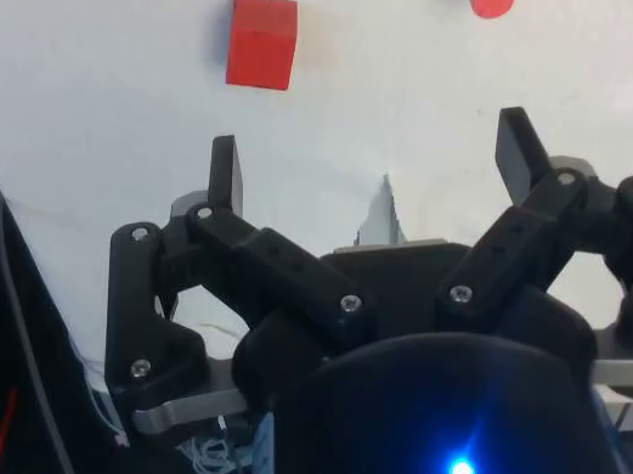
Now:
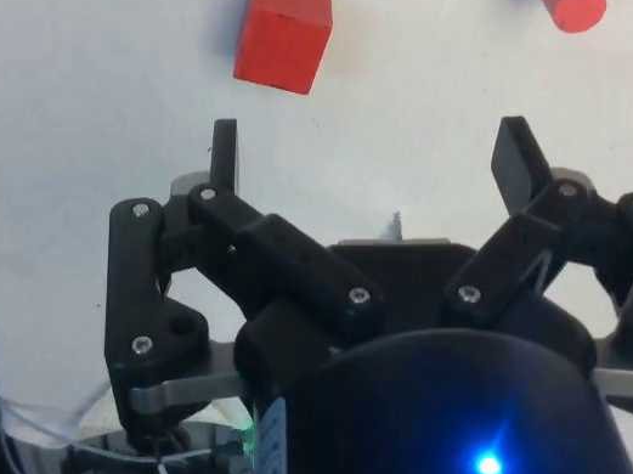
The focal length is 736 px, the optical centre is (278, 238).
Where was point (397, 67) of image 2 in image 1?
[363, 56]
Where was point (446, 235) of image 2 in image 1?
[430, 188]
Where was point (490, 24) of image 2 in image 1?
[434, 13]
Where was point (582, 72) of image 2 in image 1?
[521, 42]
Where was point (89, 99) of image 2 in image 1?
[117, 109]
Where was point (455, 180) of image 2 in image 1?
[429, 142]
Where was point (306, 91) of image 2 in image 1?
[285, 88]
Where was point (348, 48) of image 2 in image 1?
[319, 45]
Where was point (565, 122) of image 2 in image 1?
[515, 84]
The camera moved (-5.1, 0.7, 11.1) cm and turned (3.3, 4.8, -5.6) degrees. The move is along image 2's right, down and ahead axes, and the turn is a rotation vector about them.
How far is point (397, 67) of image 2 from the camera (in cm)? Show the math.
In image 1: (363, 56)
Lens distortion: small
Corrected for the turn = (363, 56) rotated by (-3.3, -4.8, 5.6) degrees = (315, 107)
Shift in x = 315 - 397 = -82 px
Pixels from centre = 315 - 278 = 37 px
Depth = (focal length × move right - pixels from centre × move ahead) / shift = (736 × (-5.1) - 37 × 11.1) / (-82) = (-3753.6 - 410.7) / (-82) = -4164.3 / (-82) = 50.8 cm
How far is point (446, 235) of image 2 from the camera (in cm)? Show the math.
In image 1: (430, 188)
Lens distortion: small
Corrected for the turn = (430, 188) rotated by (-3.3, -4.8, 5.6) degrees = (369, 243)
Shift in x = 369 - 446 = -77 px
Pixels from centre = 369 - 278 = 91 px
Depth = (focal length × move right - pixels from centre × move ahead) / shift = (736 × (-5.1) - 91 × 11.1) / (-77) = (-3753.6 - 1010.1) / (-77) = -4763.7 / (-77) = 61.9 cm
